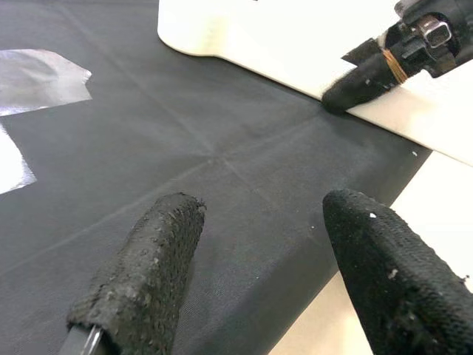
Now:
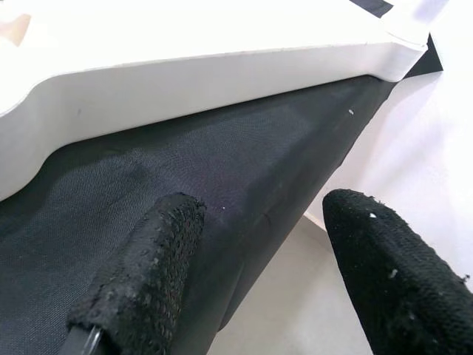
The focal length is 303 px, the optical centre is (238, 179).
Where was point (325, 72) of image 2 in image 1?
[383, 124]
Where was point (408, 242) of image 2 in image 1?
on the gripper
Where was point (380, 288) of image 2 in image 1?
on the gripper
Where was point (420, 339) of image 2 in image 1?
on the gripper
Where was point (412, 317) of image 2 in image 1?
on the gripper
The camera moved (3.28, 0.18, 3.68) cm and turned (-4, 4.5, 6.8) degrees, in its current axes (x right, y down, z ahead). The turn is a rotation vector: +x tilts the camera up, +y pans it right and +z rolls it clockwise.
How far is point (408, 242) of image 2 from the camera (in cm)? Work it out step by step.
Same point in image 1: it moves with the camera, so can't triangulate
Depth by eye ≈ 6.5 cm
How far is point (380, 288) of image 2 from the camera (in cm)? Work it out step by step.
Same point in image 1: it moves with the camera, so can't triangulate
Depth by eye ≈ 6.6 cm
